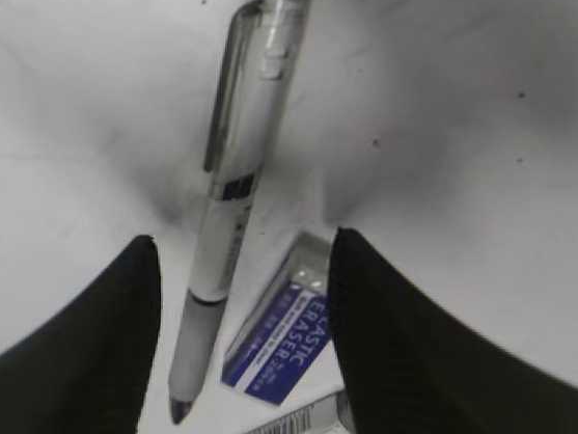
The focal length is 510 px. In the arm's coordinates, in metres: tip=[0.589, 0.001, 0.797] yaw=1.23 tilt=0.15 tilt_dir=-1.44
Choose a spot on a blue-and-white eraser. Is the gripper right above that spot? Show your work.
Blue-and-white eraser: at (283, 334)
Spot straight below the gripper: (252, 231)
Offset right in the image ≈ 0.010 m
Offset up in the image ≈ -0.028 m
Image right, in the arm's axes = (cos(yaw), sin(yaw)) = (cos(1.23), sin(1.23)) = (0.334, 0.942)
Image up, in the arm's axes = (-sin(yaw), cos(yaw)) = (-0.942, 0.334)
Move = offset right * image right + offset up * image up = 0.010 * (0.334, 0.942) + (-0.028) * (-0.942, 0.334) = (0.030, 0.000) m
Target = tip + move = (0.589, 0.001) + (0.030, 0.000) = (0.619, 0.001) m
Length of the move = sqrt(0.030^2 + 0.000^2) = 0.030 m
Lined up (within 0.02 m)? 0.030 >= 0.02, so no
